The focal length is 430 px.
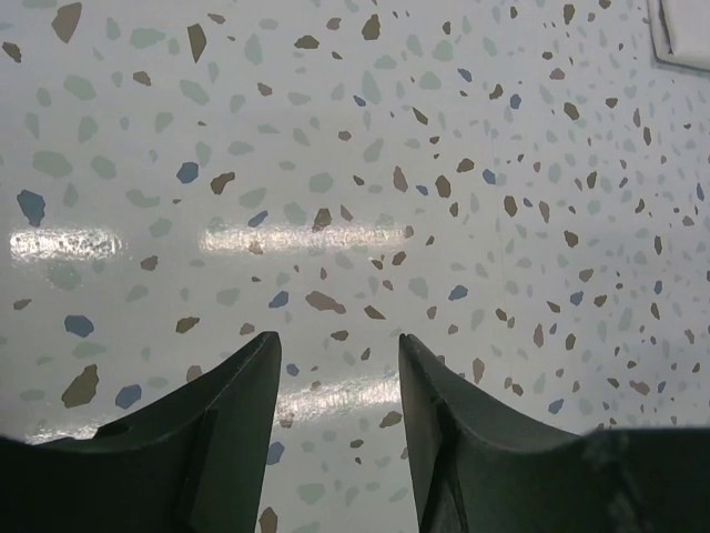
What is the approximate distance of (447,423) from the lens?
0.08 meters

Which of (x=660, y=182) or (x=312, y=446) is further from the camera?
(x=660, y=182)

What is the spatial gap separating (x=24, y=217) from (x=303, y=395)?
0.660 feet

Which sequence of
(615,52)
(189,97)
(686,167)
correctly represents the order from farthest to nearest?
1. (686,167)
2. (615,52)
3. (189,97)

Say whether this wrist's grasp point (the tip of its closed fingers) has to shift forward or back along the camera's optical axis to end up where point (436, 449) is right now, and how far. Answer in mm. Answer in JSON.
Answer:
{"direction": "back", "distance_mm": 69}

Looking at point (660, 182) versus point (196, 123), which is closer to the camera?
point (196, 123)

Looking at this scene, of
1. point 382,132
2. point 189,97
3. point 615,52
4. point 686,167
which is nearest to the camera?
point 189,97

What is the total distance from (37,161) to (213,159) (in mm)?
99

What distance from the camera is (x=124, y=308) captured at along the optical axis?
263 mm

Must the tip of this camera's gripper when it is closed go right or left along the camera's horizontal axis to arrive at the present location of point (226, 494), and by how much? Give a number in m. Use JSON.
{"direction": "left", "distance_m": 0.019}

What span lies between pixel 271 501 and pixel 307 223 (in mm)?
191

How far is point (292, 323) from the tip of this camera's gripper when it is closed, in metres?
0.16

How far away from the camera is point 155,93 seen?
27.7 cm

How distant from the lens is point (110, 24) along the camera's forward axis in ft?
0.89

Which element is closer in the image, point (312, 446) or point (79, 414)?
point (79, 414)

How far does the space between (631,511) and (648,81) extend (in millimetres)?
578

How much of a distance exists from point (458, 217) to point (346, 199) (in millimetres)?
100

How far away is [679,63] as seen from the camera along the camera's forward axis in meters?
0.48

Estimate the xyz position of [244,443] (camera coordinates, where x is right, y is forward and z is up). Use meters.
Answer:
(-0.027, 0.099, -0.040)

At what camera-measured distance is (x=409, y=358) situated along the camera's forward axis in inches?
4.74

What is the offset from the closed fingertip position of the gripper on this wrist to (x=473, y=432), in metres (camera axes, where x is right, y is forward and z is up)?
(0.026, -0.079, -0.002)

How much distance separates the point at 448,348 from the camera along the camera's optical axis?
0.35 meters

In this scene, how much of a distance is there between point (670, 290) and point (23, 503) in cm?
55.9

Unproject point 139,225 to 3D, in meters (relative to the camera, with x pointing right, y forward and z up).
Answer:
(-0.139, 0.269, 0.028)

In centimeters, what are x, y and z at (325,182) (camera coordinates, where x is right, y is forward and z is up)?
(-2.7, 31.9, 6.4)

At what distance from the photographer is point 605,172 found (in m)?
0.44

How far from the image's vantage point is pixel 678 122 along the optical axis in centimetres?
48.8
